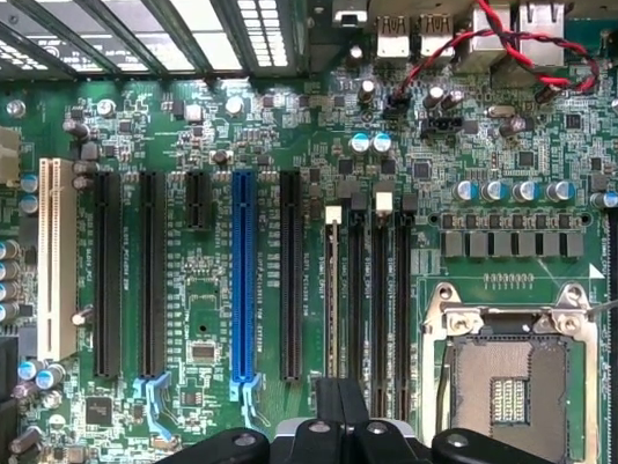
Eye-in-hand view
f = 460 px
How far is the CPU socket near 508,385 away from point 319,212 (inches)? 4.4
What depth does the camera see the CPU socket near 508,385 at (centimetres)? 20.2
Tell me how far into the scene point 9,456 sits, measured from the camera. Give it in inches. 7.9
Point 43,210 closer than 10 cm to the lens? No.
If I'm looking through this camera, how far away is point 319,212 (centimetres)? 20.3
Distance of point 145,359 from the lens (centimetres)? 19.8
